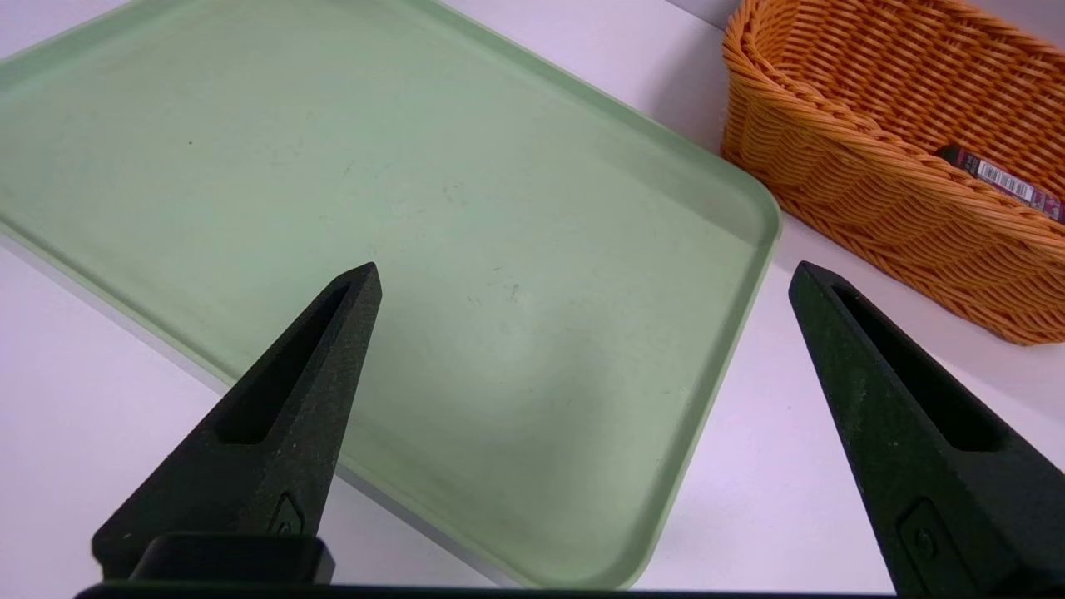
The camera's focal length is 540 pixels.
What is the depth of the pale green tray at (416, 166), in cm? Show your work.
Physical span ≈ 38.4 cm
Opposite edges: (38, 44), (705, 424)
Span in the image = sqrt((705 - 38)^2 + (424 - 44)^2) = 768 px
Distance = focal length * physical span / span in the image = 540 * 38.4 / 768 = 27.0 cm
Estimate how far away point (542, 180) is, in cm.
31.1
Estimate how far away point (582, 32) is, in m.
0.397
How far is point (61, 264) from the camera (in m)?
0.226
